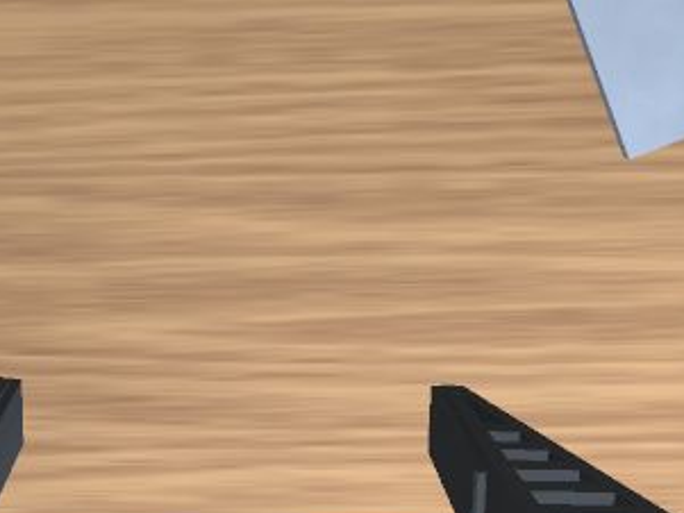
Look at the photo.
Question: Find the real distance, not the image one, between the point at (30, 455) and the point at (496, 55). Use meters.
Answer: approximately 0.232 meters

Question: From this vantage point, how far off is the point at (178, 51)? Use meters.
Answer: approximately 0.315 meters

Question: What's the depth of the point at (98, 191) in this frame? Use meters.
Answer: approximately 0.325 meters

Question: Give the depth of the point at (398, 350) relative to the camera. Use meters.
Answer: approximately 0.352 meters

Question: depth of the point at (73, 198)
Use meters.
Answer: approximately 0.324 meters

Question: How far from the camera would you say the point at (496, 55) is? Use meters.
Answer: approximately 0.328 meters

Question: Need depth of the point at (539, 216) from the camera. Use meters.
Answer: approximately 0.344 meters

